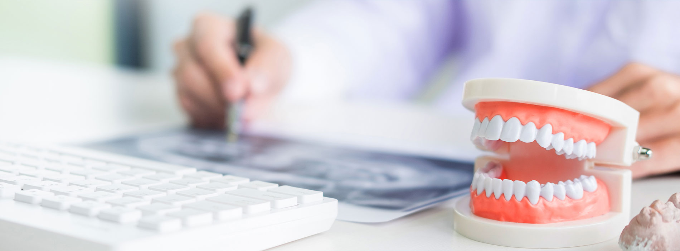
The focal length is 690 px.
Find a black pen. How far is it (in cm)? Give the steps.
Pixel: (243, 56)
Opposite edges: (231, 140), (248, 6)
Size in pixels = sqrt((248 - 231)^2 + (140 - 6)^2) = 135 px
Actual size: about 12.5 cm
Depth = focal length * actual size / size in pixels = 690 * 12.5 / 135 = 63.9 cm
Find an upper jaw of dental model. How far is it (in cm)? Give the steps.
Pixel: (530, 136)
Opposite edges: (472, 126), (595, 149)
Size in pixels = sqrt((595 - 472)^2 + (149 - 126)^2) = 125 px
Actual size: about 5.3 cm
Depth = focal length * actual size / size in pixels = 690 * 5.3 / 125 = 29.3 cm
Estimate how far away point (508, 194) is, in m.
0.300
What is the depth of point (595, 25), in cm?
57.5
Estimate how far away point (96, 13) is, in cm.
71.6
